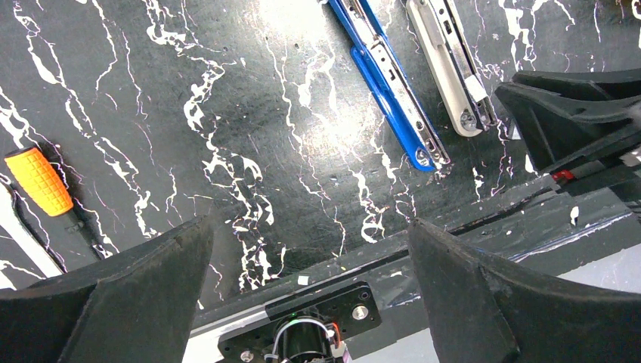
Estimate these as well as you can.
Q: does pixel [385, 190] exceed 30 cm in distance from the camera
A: Yes
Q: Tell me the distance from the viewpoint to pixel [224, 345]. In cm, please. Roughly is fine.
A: About 40 cm
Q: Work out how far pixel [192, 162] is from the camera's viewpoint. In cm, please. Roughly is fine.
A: About 32 cm
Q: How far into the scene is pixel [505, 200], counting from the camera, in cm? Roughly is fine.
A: About 39 cm
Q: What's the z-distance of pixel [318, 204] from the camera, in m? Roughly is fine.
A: About 0.36 m
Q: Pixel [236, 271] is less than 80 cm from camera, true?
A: Yes
